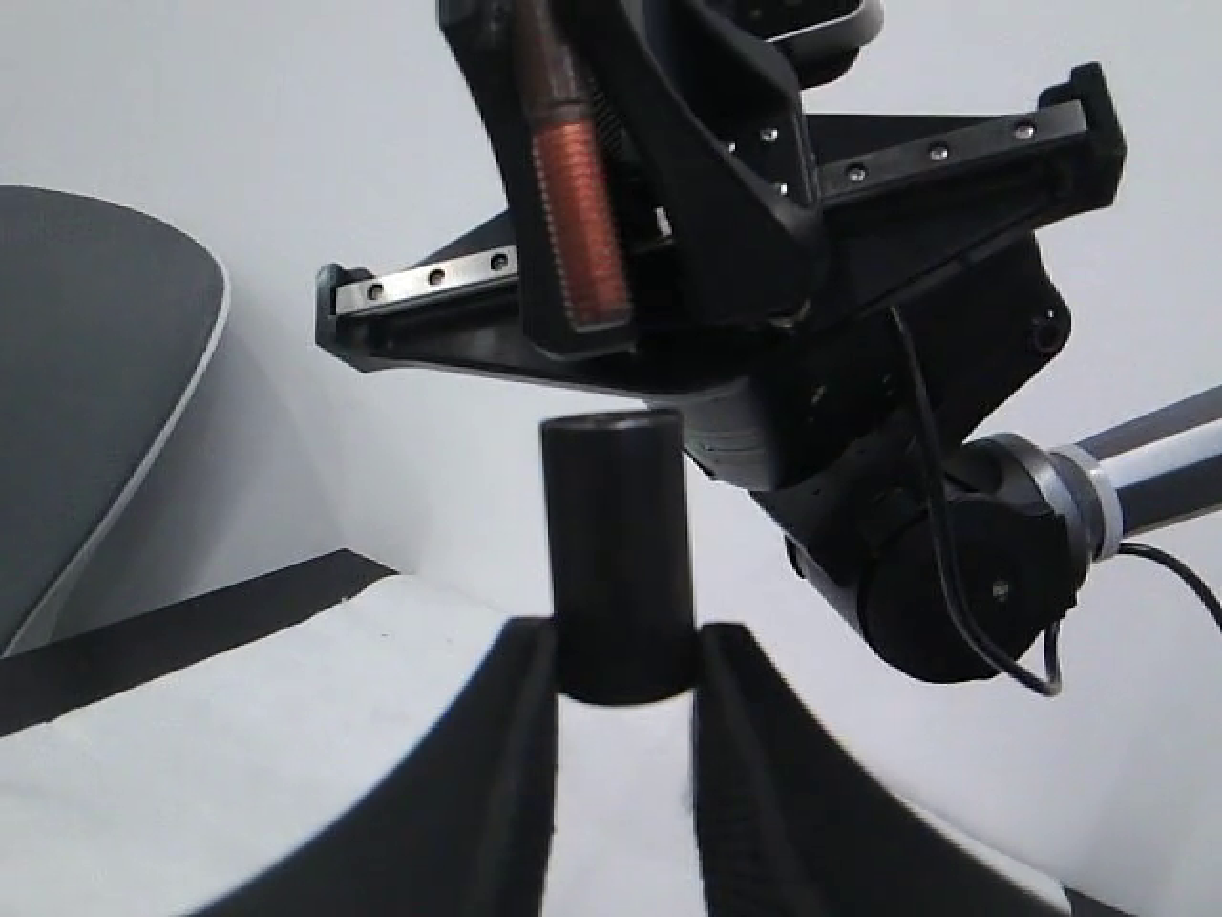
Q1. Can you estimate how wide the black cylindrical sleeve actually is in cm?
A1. 1.7 cm

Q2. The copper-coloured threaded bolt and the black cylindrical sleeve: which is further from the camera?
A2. the copper-coloured threaded bolt

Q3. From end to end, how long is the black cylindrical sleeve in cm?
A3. 3.4 cm

